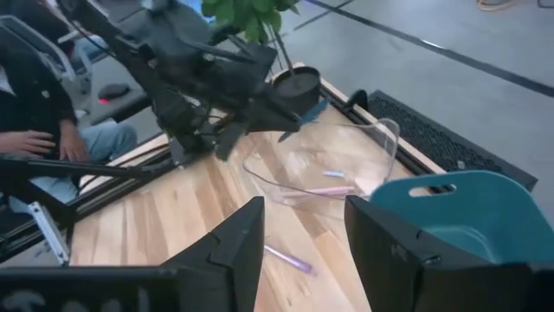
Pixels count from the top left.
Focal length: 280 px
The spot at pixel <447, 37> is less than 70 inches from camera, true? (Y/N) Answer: N.
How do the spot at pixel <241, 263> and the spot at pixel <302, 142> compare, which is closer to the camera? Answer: spot at pixel <241, 263>
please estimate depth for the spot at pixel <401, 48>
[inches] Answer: 91.7
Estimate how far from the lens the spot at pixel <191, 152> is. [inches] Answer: 29.1
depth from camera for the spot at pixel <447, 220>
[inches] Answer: 16.8
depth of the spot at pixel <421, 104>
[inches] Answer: 72.3
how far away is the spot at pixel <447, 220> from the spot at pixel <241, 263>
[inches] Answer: 17.7
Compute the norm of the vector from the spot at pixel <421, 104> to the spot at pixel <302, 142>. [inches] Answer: 59.0
